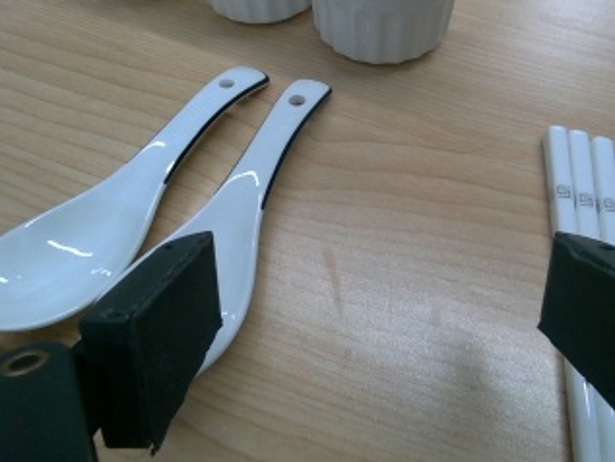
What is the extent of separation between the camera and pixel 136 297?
0.234 ft

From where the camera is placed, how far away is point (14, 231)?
0.14 meters

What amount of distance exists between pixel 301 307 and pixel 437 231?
0.178 feet

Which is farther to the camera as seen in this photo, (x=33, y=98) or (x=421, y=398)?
(x=33, y=98)

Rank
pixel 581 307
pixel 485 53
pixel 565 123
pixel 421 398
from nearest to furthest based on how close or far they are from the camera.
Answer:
pixel 581 307 < pixel 421 398 < pixel 565 123 < pixel 485 53

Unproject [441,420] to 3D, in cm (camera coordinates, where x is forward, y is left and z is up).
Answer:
(11.8, -3.9, -5.5)

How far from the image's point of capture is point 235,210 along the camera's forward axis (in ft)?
0.47

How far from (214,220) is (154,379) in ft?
0.26

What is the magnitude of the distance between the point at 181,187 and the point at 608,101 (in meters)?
0.18

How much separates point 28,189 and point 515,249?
18.5cm

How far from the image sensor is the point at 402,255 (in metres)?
0.14

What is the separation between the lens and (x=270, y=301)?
14.1 centimetres

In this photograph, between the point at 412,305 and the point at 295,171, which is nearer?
the point at 412,305

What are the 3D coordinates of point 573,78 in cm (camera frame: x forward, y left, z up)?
(17.2, -11.5, 6.6)

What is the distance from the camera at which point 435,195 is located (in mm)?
153

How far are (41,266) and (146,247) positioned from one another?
1.22 inches

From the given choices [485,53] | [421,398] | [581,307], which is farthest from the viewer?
[485,53]

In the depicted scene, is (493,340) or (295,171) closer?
(493,340)

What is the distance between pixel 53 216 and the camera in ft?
0.49

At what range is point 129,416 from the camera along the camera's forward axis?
7.0 cm

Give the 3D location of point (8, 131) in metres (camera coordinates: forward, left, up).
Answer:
(0.189, 0.127, 0.043)

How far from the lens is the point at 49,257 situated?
142mm

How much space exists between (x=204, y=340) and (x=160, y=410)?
0.02 m
